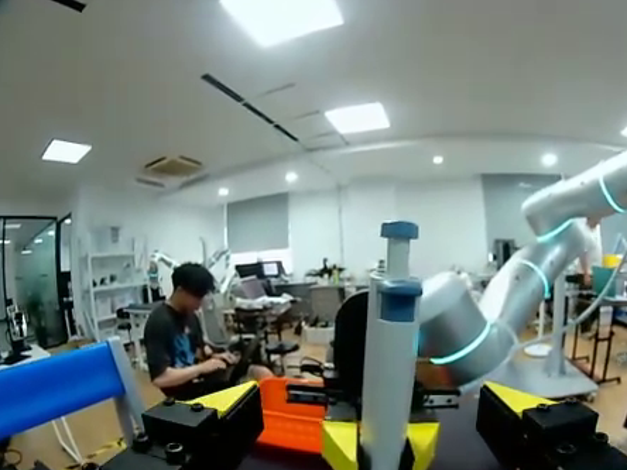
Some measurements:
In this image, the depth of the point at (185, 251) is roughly 5.61 meters.
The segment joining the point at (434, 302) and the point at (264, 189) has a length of 5.59 meters.
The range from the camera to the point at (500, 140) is 3.16 meters.
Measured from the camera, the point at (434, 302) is 0.34 meters away.
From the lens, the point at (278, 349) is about 2.52 meters away.
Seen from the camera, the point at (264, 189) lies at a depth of 5.74 meters.
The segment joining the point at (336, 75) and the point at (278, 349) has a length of 2.42 meters.
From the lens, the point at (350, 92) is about 2.58 meters away.
